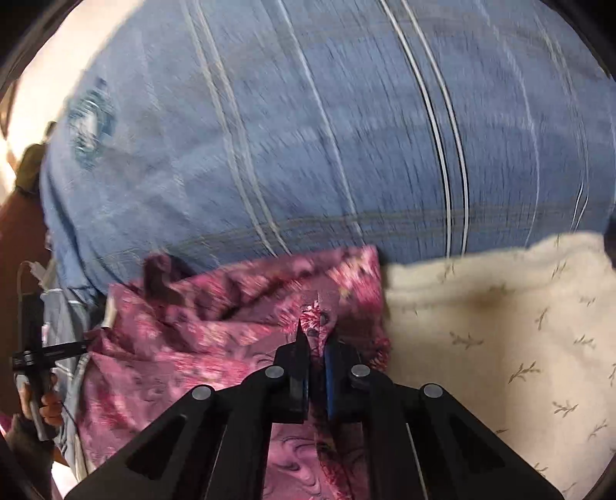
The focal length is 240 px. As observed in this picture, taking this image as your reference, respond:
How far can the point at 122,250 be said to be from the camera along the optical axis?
0.896ft

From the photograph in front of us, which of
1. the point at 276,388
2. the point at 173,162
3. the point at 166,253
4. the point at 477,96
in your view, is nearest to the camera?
the point at 276,388

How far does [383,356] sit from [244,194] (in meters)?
0.161

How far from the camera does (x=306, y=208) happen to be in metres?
0.179

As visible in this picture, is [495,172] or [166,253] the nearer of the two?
[495,172]

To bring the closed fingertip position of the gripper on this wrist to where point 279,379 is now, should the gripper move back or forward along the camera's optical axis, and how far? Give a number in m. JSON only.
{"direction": "back", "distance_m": 0.055}

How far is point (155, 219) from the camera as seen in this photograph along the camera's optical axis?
22.5cm

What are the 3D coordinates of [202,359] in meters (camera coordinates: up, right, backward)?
(-0.083, -0.092, -0.173)

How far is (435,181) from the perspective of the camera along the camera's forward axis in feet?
0.463

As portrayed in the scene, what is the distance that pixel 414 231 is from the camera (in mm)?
166

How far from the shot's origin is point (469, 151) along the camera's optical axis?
122mm

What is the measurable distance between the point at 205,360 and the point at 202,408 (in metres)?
0.136

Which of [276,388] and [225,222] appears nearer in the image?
[276,388]

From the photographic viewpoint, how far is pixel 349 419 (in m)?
0.062

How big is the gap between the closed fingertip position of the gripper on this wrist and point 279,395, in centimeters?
6.2

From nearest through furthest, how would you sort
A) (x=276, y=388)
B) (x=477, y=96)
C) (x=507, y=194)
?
(x=276, y=388)
(x=477, y=96)
(x=507, y=194)

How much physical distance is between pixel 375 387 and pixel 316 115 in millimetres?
159

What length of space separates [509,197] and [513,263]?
2.11 inches

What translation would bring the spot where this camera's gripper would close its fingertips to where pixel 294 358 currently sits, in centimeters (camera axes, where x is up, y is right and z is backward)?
(-0.3, -0.8, 4.0)

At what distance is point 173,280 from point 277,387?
0.705 ft

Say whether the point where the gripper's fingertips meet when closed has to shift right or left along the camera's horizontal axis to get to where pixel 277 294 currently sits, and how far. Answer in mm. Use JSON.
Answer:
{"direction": "left", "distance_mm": 30}

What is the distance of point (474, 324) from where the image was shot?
0.434 ft

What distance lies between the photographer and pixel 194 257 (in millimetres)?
236

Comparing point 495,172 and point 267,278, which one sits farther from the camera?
point 267,278

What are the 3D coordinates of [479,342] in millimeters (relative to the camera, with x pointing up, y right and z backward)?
(-55, 113, -123)

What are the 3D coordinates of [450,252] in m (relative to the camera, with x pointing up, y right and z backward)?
(0.006, 0.112, -0.168)

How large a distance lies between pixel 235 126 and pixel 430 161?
14.6 centimetres
